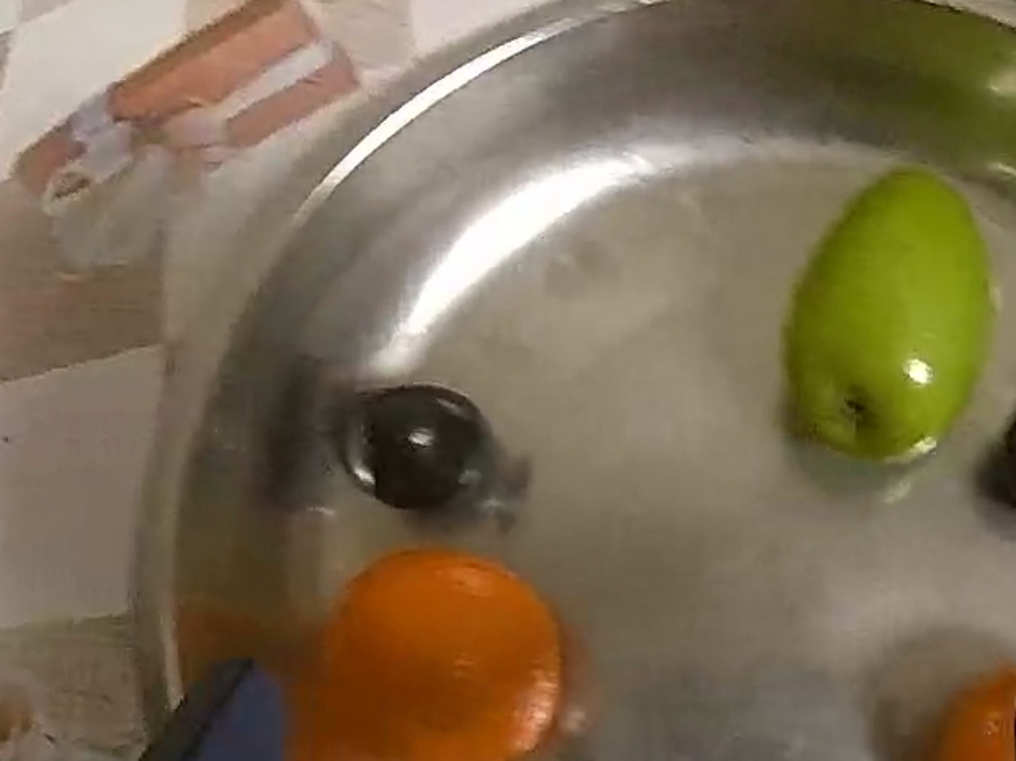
For the green fruit at column 889, row 329, is its width over 7 cm? Yes or no?
No

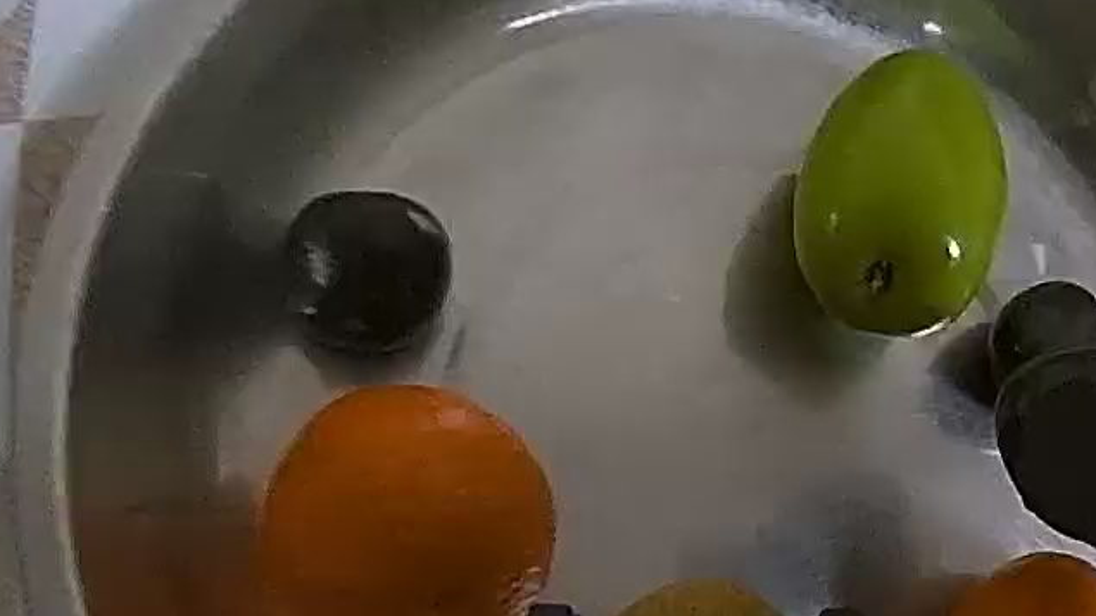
For the green mango at column 907, row 166, is its width over 2.1 cm? Yes or no?
Yes

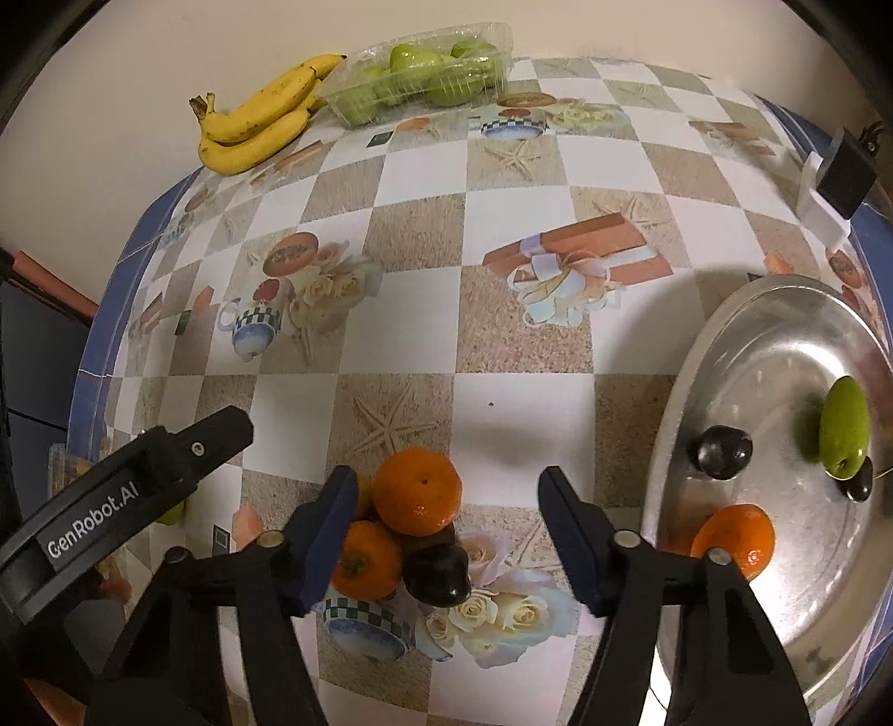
For the orange at column 417, row 487, is its width over 2 cm? Yes or no?
Yes

